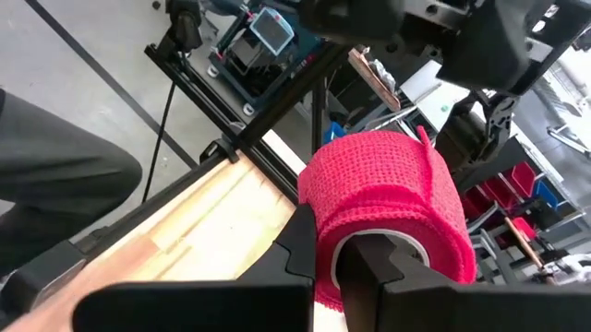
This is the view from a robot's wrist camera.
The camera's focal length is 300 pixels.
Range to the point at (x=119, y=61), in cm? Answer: 187 cm
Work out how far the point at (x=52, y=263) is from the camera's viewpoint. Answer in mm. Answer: 248 mm
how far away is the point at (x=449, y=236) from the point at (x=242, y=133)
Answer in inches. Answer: 23 in
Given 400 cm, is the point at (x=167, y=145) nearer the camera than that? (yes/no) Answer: yes
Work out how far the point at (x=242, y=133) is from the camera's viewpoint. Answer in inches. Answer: 25 in
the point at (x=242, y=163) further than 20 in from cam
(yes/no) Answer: yes
